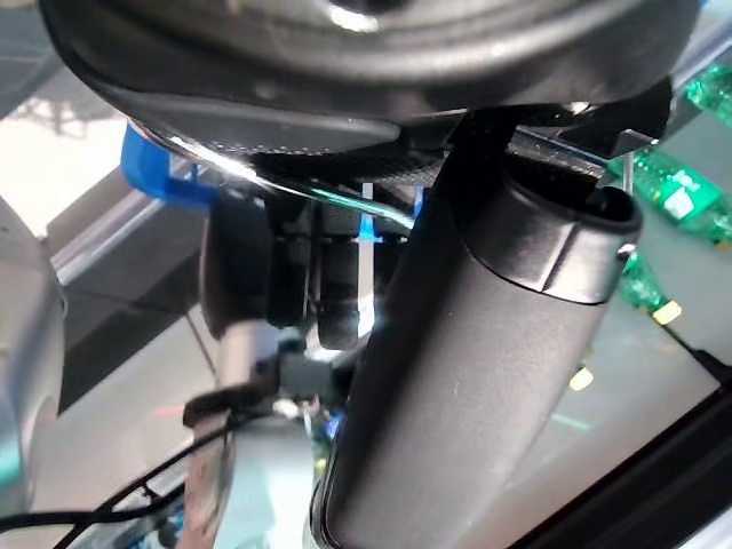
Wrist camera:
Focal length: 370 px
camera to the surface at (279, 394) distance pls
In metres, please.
0.21
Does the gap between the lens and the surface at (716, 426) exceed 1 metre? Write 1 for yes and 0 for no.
0
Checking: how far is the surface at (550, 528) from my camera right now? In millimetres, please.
623
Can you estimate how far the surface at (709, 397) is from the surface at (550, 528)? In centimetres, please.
35
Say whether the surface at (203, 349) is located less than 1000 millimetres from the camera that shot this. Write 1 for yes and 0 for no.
1
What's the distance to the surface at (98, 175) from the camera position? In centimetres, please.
67
